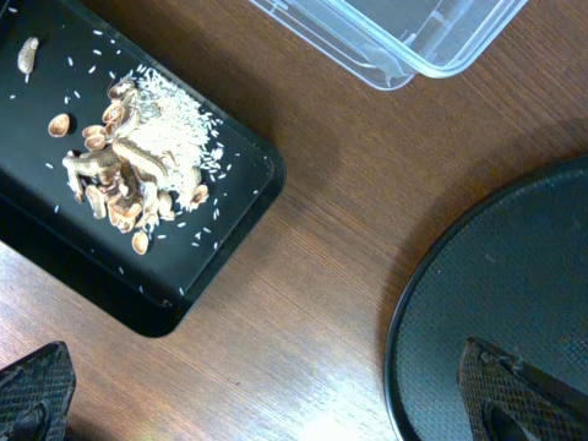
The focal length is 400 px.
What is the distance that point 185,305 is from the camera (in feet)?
1.150

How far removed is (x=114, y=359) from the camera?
1.207 ft

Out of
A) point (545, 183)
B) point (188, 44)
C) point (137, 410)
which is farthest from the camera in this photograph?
point (137, 410)

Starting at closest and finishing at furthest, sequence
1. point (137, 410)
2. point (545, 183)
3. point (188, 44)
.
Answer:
point (188, 44) → point (545, 183) → point (137, 410)

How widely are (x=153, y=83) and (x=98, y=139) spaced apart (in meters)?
0.065

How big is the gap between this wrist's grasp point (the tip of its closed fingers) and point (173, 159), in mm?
258

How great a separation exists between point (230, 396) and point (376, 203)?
22.8 cm

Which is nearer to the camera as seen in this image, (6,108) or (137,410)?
(6,108)

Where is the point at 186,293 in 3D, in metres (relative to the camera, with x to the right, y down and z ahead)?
(-0.097, 0.066, 0.353)

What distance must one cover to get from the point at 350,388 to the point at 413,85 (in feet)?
0.909

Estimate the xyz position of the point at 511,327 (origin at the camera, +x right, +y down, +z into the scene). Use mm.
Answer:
(195, 96, 367)

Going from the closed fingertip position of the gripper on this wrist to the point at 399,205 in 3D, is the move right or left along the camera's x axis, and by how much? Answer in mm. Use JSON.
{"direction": "right", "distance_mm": 96}

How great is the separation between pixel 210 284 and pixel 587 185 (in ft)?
1.070

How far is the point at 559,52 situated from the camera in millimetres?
321

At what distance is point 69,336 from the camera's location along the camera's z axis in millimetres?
362

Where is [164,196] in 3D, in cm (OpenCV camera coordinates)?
(-10.9, -2.0, 32.9)

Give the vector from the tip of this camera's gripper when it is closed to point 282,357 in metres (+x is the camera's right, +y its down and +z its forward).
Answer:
(-0.004, 0.094, 0.276)

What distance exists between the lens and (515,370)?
0.078 metres

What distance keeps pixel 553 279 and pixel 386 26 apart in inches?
10.18

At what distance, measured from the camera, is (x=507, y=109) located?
1.080 feet

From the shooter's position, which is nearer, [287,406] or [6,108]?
[6,108]

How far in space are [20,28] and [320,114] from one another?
0.820 ft

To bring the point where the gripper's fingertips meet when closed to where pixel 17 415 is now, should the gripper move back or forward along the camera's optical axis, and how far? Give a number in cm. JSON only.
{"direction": "back", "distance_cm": 2.3}

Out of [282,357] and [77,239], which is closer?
[77,239]

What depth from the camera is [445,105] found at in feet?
1.072

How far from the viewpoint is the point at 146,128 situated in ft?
1.031

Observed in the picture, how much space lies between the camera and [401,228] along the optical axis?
1.140 feet
